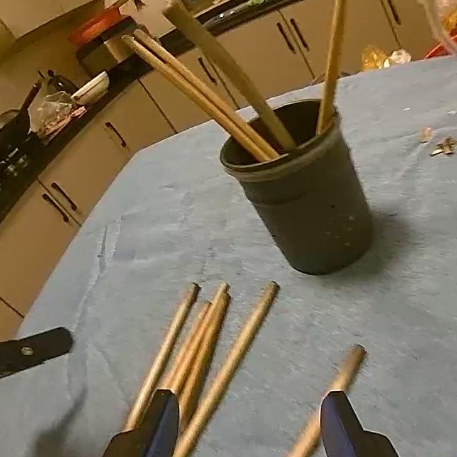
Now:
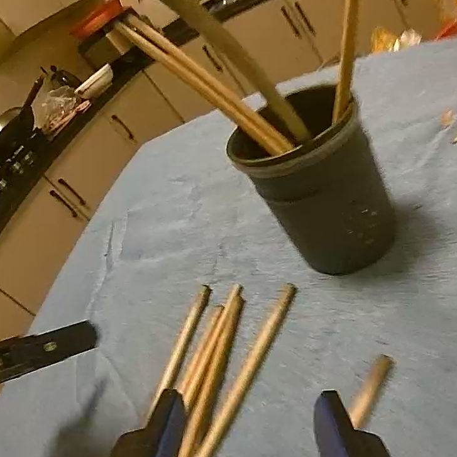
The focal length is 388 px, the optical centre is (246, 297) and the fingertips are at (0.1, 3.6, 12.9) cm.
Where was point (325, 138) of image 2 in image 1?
[309, 147]
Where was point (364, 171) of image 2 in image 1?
[346, 181]
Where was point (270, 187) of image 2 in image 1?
[258, 190]
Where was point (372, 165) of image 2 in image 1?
[353, 175]
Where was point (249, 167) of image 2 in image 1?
[240, 172]
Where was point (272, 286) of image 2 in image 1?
[257, 285]
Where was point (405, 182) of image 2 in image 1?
[384, 192]
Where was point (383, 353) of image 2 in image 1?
[358, 344]
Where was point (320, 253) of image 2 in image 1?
[304, 255]
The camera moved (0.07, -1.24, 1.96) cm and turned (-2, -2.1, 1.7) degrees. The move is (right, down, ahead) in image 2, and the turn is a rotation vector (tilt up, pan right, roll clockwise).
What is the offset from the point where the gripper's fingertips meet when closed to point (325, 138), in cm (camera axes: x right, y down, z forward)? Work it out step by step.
Same point in image 1: (309, 147)
Lens distortion: too large to triangulate
Depth: about 17.8 cm
Right of the camera: about 3.9 cm
Down from the camera: about -7.9 cm
From the fingertips = (right, down, depth) - fingertips = (3.9, -7.9, 17.8) - (0.1, 3.6, 12.9) = (3.8, -11.5, 4.9) cm
Between the fingers? no
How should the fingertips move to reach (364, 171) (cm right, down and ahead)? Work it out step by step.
Same point in image 1: (346, 181)
Lens distortion: too large to triangulate
Depth: about 20.2 cm
Right of the camera: about 6.6 cm
Down from the camera: about -7.0 cm
From the fingertips = (right, down, depth) - fingertips = (6.6, -7.0, 20.2) - (0.1, 3.6, 12.9) = (6.5, -10.6, 7.3) cm
Between the fingers? no
